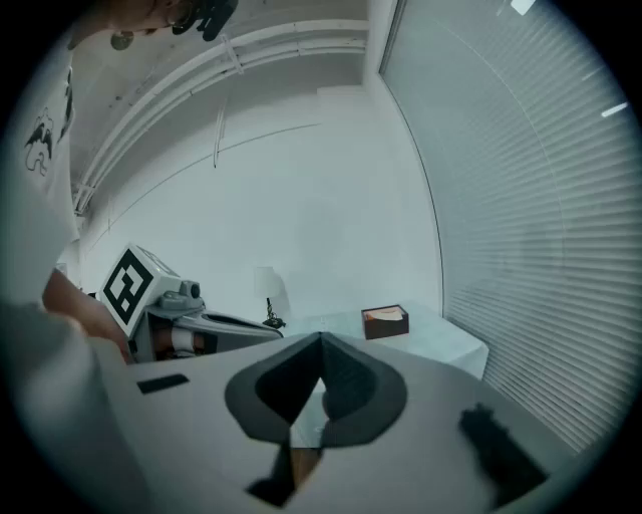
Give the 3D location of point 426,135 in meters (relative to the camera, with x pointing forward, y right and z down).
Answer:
(0.555, 0.531, -0.609)

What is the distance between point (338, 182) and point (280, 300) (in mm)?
886

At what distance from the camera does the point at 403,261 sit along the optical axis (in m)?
0.959

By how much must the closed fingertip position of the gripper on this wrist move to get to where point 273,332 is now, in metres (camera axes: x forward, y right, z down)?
(0.045, -0.046, 0.032)

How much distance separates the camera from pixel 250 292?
3.173 ft

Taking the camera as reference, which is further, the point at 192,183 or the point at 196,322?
the point at 192,183

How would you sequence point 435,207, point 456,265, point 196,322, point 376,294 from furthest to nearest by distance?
point 376,294 > point 435,207 > point 456,265 > point 196,322

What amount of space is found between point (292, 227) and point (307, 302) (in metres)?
0.501

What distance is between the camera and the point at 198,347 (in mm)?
103

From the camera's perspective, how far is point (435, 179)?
1.962 ft

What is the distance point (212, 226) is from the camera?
97.4 centimetres

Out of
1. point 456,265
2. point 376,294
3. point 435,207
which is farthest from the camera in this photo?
point 376,294

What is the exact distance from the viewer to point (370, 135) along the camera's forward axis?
0.959 meters

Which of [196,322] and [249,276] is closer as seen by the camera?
[196,322]

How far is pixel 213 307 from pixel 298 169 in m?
1.195

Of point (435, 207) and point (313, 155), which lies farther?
point (313, 155)

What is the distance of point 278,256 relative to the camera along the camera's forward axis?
3.170 ft

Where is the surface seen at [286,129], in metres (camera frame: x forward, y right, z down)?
(0.973, -0.279, -0.992)

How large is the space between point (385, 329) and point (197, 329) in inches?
26.79

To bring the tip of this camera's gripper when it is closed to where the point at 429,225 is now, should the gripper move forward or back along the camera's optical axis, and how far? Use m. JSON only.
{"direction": "forward", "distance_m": 0.596}

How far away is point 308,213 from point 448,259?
841mm

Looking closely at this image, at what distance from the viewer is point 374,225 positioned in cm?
96.2

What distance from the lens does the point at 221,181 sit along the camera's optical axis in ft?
3.205

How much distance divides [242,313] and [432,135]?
154.9 cm

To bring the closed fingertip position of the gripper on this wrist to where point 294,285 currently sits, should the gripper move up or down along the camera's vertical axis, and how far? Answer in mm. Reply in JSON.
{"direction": "down", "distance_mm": 145}

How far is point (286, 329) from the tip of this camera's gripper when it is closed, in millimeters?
833

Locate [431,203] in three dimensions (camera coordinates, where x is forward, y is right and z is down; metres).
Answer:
(0.655, 0.563, -0.266)
